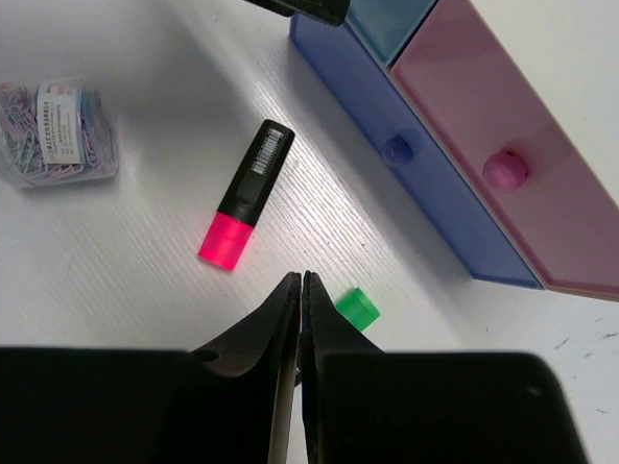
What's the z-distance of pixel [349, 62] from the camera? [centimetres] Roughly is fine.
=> Close to 25 centimetres.
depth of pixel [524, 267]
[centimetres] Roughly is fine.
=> That's 23 centimetres.
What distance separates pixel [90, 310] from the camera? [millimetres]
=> Somewhere near 270 millimetres.
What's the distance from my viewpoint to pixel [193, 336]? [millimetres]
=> The depth is 277 millimetres.
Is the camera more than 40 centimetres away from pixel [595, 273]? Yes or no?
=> no
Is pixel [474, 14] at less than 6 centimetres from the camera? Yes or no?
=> no
